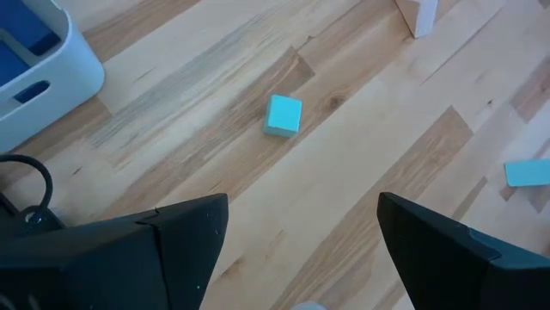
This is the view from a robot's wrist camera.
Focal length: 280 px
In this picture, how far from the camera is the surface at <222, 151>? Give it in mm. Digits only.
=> 271
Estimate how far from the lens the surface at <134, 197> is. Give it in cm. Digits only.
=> 25.0
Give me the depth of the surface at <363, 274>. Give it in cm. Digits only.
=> 28.8
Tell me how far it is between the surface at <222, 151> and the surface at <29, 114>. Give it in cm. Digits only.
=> 15.0
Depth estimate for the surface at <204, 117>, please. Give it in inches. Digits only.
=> 10.7
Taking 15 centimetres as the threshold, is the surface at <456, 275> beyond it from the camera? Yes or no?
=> no
